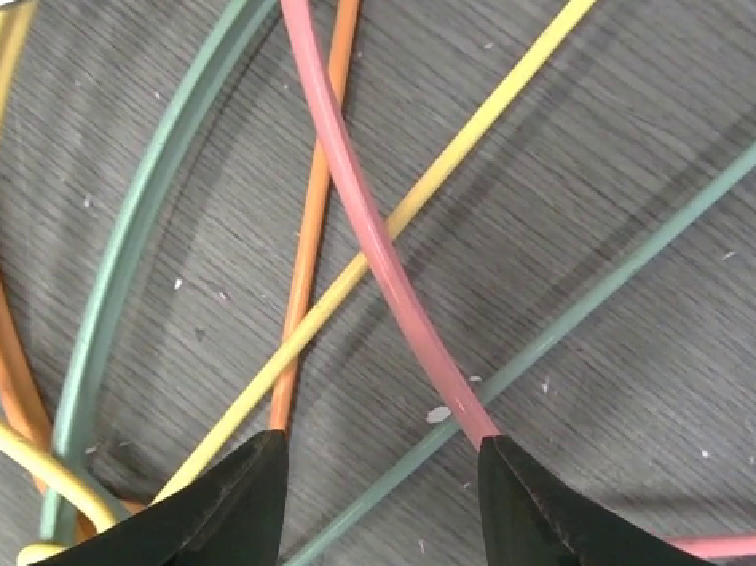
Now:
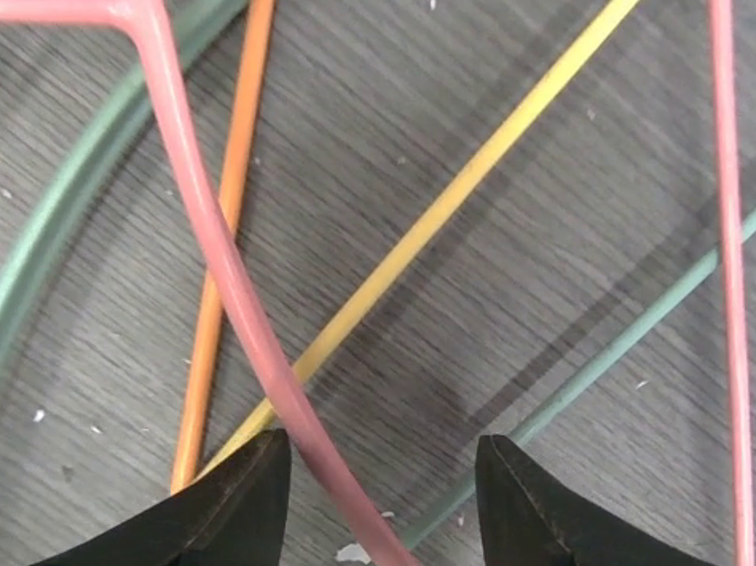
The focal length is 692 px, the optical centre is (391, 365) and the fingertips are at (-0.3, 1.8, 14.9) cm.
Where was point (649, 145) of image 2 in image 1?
[735, 15]
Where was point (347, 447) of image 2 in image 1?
[438, 313]
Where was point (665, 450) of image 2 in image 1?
[755, 322]
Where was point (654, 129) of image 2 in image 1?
out of view
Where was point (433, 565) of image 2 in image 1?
[516, 428]
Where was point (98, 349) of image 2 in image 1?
[225, 225]
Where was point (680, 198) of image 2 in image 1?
out of view
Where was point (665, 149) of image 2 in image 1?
[752, 18]
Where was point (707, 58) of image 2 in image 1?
out of view
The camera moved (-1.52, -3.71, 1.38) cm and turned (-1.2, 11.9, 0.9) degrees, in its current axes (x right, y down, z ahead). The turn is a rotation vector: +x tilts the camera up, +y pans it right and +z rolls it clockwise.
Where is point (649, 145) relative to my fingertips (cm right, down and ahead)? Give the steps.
In image 1: (735, 15)
Lens distortion: small
Corrected for the turn = (735, 15) rotated by (1.2, -11.9, -0.9) degrees = (568, 20)
Disparity in y = 20 − 145 = -125 px
Pixels from centre = 20 − 365 = -345 px
Depth = (focal length × move down − pixels from centre × move ahead) / disparity = (692 × (-3.71) − (-345) × 1.38) / (-125) = (-2567.32 − (-476.1)) / (-125) = -2091.22 / (-125) = 16.7 cm
Right of the camera = (x − centre x) × depth / focal length = (649 − 391) × 16.7 / 692 = 6.2 cm
Down from the camera = (y − centre y) × depth / focal length = (145 − 365) × 16.7 / 692 = -5.3 cm
From the fingertips = (right, down, depth) − fingertips = (6.2, -5.3, 16.7) − (-0.3, 1.8, 14.9) = (6.5, -7.1, 1.8) cm
Is that point where the fingertips would close? no
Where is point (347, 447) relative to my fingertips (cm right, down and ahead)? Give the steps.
In image 1: (438, 313)
Lens distortion: small
Corrected for the turn = (438, 313) rotated by (1.2, -11.9, -0.9) degrees = (293, 298)
Disparity in y = 298 − 447 = -149 px
Pixels from centre = 298 − 365 = -67 px
Depth = (focal length × move down − pixels from centre × move ahead) / disparity = (692 × (-3.71) − (-67) × 1.38) / (-149) = (-2567.32 − (-92.46)) / (-149) = -2474.86 / (-149) = 16.6 cm
Right of the camera = (x − centre x) × depth / focal length = (347 − 391) × 16.6 / 692 = -1.1 cm
Down from the camera = (y − centre y) × depth / focal length = (447 − 365) × 16.6 / 692 = 2.0 cm
From the fingertips = (right, down, depth) − fingertips = (-1.1, 2.0, 16.6) − (-0.3, 1.8, 14.9) = (-0.8, 0.2, 1.7) cm
Is that point where the fingertips would close? maybe
